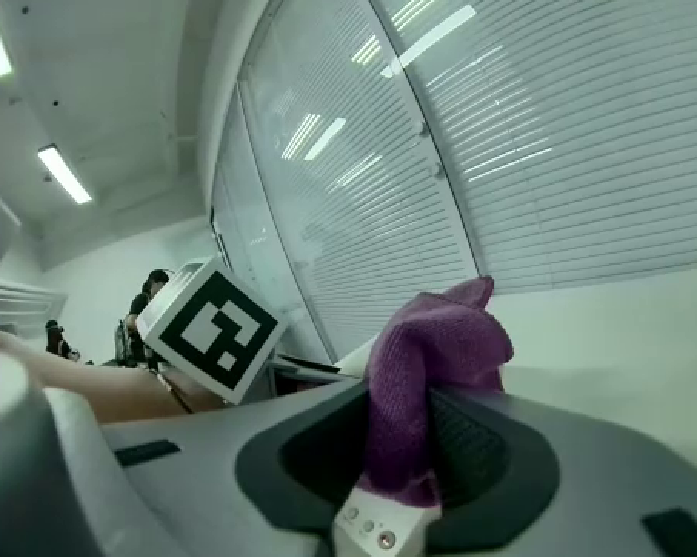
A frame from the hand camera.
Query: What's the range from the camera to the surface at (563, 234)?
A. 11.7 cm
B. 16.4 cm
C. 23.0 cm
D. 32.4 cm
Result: D
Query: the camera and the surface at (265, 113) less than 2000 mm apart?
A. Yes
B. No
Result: A
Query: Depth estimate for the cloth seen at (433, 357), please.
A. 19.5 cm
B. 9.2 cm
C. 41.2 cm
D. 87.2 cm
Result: B
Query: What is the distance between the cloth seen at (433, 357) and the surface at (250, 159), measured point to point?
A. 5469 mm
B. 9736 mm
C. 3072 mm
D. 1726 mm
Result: D
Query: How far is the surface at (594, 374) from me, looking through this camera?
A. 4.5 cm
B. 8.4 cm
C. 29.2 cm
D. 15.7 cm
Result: D
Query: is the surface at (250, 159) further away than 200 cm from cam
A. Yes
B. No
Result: B
